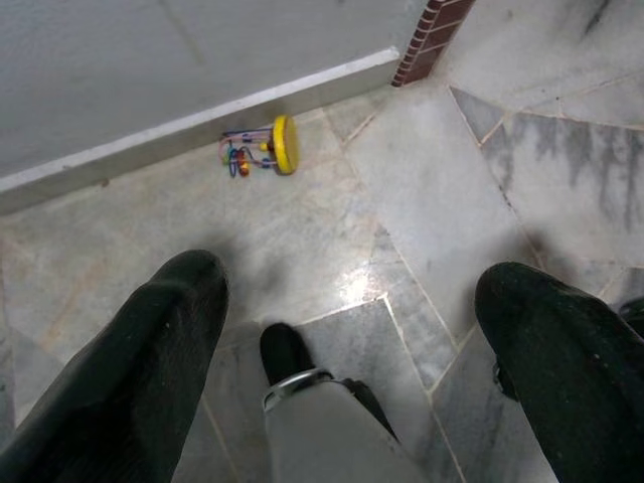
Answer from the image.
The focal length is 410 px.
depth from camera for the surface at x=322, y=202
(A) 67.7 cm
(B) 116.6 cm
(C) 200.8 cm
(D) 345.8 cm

A

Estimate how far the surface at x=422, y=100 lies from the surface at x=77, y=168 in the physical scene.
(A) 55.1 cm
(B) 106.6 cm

A

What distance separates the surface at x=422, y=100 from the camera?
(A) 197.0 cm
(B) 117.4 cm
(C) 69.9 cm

C

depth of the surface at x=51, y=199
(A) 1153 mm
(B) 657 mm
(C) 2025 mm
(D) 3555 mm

B

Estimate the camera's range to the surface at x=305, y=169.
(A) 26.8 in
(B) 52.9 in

A

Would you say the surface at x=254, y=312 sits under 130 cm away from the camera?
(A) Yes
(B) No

A

